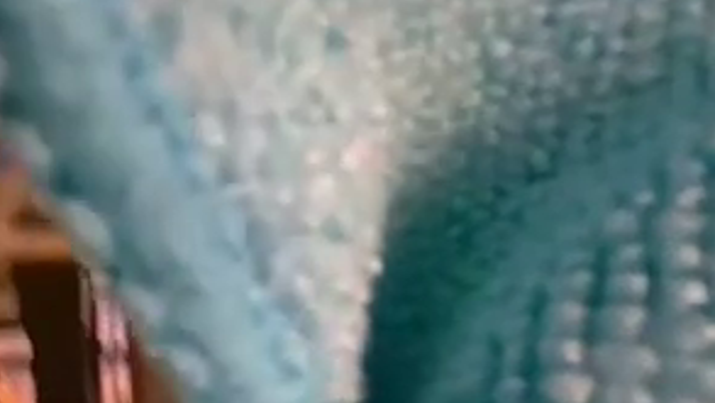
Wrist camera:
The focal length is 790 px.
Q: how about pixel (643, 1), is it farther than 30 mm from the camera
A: yes
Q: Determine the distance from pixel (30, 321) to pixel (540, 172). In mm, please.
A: 992 mm
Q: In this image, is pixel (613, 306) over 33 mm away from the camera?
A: yes
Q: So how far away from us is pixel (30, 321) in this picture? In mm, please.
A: 955 mm
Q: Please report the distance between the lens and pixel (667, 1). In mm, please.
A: 75 mm
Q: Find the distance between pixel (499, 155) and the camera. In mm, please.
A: 75 mm
